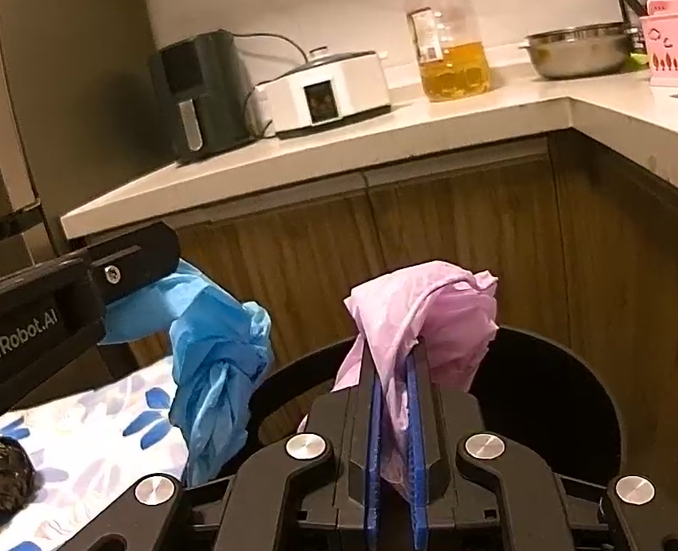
measured depth of the crumpled blue plastic bag at (219,365):
15.5 centimeters
the spot at pixel (635,275) distance to camera:
54.8 centimeters
deeper object, the round black bin at (581,388) vs the spot at pixel (576,158):
the spot at pixel (576,158)
depth reading for the spot at pixel (223,80):
109.7 centimeters
the spot at pixel (332,459) depth (from camera):
8.2 centimeters
Euclidean the crumpled blue plastic bag at (219,365)–the round black bin at (581,388):
18.8 centimeters
measured distance the spot at pixel (635,275) to the spot at pixel (332,459):
60.6 centimeters
